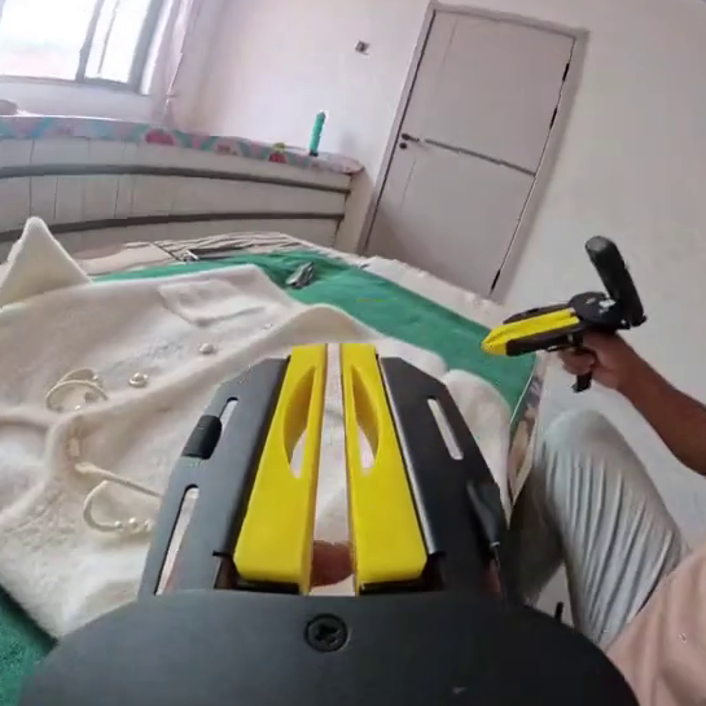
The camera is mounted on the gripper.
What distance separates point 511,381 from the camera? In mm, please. It's 758 mm away.
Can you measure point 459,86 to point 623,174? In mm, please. That's roughly 1258 mm.
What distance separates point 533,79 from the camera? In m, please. Close to 1.867 m.
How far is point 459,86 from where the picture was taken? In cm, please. It's about 209.9 cm away.
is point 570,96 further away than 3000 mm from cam No
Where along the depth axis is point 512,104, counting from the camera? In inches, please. It's roughly 78.2 in from the lens.
